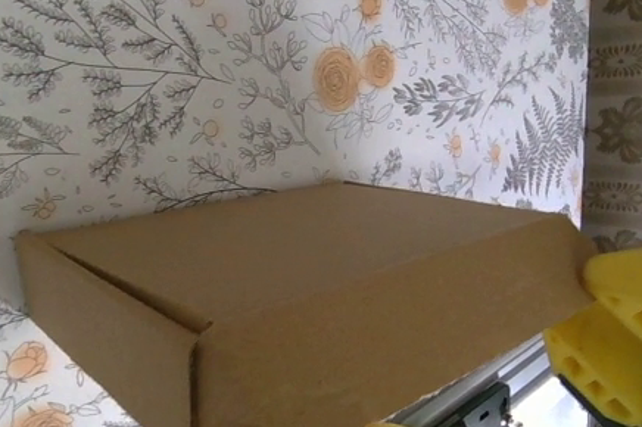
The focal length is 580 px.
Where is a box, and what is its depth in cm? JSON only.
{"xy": [258, 326], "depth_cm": 15.3}
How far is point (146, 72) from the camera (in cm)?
27.5
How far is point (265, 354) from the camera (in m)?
0.152
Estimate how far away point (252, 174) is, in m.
0.324
